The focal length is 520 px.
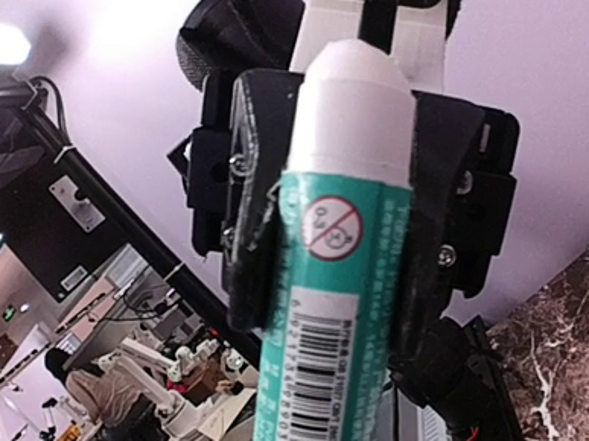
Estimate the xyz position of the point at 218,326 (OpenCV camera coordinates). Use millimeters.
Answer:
(-116, 159, 773)

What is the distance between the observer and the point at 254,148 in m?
0.11

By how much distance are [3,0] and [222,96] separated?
78.8 centimetres

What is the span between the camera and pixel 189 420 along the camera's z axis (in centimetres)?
125.8

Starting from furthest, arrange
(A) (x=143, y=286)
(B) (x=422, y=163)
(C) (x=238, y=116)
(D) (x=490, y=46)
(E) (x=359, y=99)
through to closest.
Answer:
(A) (x=143, y=286), (D) (x=490, y=46), (C) (x=238, y=116), (B) (x=422, y=163), (E) (x=359, y=99)

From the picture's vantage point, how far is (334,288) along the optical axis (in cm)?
8.2

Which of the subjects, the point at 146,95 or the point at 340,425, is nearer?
the point at 340,425

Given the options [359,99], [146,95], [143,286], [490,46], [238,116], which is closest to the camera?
[359,99]

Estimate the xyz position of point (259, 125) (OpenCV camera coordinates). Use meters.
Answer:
(-0.008, -0.021, 0.115)

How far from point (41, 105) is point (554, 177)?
76.8 centimetres

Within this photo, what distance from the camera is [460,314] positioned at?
28.61 inches

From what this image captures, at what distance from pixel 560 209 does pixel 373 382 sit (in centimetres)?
67.4

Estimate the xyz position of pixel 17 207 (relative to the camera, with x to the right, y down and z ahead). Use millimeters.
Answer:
(-487, -27, 831)

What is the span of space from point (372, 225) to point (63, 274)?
2.855 ft

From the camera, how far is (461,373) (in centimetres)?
51.7

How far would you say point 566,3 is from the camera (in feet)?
1.96

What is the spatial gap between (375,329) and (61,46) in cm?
79.3

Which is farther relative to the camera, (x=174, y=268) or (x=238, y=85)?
(x=174, y=268)

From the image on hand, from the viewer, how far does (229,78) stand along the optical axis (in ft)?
0.53

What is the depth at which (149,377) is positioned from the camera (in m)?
1.30

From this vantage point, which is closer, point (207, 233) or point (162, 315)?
point (207, 233)

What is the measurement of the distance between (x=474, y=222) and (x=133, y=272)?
2.785 feet

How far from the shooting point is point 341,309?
3.23 inches
